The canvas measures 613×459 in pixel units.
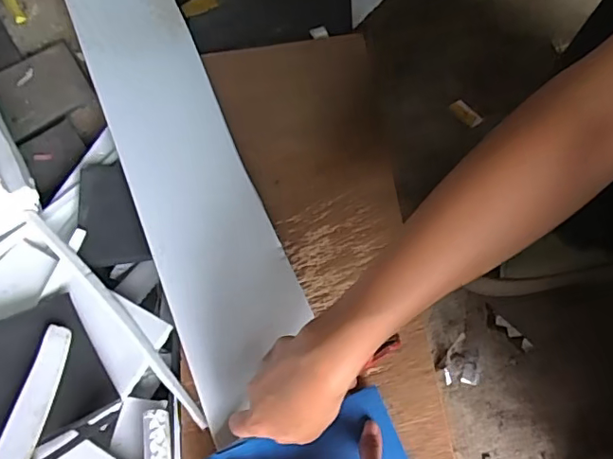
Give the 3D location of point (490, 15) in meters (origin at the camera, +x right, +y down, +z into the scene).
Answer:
(0.266, -0.309, 0.745)

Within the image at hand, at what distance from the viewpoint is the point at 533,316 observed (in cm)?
55.1

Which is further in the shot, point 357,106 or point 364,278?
point 357,106

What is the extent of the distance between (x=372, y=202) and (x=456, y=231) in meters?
0.257

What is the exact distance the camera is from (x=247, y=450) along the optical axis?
425 millimetres

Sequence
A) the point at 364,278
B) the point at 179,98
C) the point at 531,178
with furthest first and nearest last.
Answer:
1. the point at 179,98
2. the point at 364,278
3. the point at 531,178

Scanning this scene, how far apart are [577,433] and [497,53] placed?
49.5cm

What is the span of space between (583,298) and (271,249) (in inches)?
13.35

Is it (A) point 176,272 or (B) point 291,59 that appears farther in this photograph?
(B) point 291,59

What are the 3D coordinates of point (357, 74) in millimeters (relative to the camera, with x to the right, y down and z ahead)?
(65, -193, 655)

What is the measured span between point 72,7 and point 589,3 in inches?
27.62

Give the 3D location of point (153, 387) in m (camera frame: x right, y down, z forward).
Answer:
(-0.141, 0.147, 0.506)

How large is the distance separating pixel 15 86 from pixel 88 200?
0.856 feet

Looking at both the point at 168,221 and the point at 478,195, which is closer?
the point at 478,195

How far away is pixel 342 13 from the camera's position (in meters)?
0.787

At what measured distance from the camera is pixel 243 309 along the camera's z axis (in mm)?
500

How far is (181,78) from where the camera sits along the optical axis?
24.81 inches

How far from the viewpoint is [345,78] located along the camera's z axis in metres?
0.638

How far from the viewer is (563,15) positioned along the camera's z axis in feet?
2.392

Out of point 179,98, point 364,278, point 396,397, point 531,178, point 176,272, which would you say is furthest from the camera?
point 179,98

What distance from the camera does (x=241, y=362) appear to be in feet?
1.558

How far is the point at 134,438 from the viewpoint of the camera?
47.3cm

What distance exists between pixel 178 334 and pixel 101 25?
40.1 centimetres
